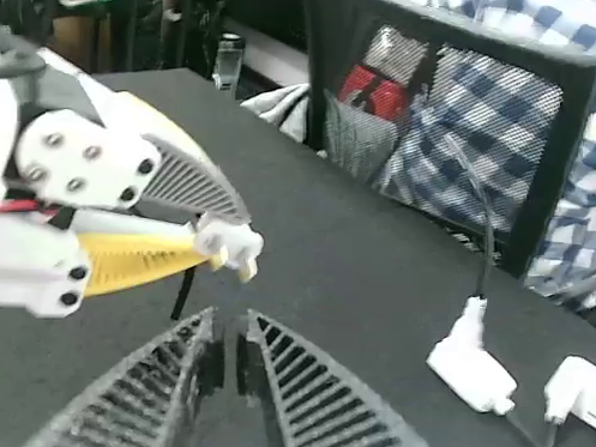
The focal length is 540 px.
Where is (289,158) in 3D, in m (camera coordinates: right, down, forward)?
(-0.010, -0.076, 0.636)

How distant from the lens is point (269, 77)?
2.337 m

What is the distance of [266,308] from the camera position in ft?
1.374

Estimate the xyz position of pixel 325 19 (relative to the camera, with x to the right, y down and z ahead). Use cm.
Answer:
(4.0, -29.6, 79.8)

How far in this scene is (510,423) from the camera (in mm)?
381

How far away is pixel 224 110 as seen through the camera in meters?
0.706

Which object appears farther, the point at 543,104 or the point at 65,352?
the point at 543,104

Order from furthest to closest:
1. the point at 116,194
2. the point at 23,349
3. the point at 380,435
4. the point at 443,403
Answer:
1. the point at 443,403
2. the point at 23,349
3. the point at 116,194
4. the point at 380,435

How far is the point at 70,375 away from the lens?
0.327 m

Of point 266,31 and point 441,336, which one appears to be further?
point 266,31

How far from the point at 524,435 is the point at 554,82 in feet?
1.178

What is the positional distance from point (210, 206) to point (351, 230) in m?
0.351

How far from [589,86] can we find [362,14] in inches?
12.36

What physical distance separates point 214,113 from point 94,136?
55.9cm

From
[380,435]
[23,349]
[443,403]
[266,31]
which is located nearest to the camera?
[380,435]

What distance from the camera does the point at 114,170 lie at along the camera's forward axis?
0.158 m

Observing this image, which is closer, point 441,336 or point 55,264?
point 55,264

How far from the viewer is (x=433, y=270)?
1.696 ft

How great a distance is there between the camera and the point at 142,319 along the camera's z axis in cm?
37.7

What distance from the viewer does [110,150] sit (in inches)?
6.09

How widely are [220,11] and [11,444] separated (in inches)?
80.36

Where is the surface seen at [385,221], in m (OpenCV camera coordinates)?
(0.091, -0.002, 0.570)

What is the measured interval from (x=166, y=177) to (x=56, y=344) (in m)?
0.219
